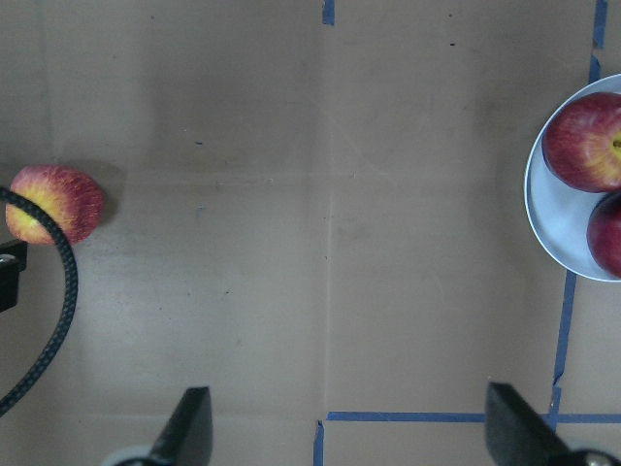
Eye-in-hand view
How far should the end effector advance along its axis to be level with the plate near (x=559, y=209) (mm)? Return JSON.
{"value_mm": 257}
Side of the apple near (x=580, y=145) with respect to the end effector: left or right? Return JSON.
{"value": "right"}
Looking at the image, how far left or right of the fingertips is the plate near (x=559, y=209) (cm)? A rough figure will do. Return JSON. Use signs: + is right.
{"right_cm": 21}
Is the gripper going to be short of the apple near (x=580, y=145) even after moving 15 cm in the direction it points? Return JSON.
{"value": true}
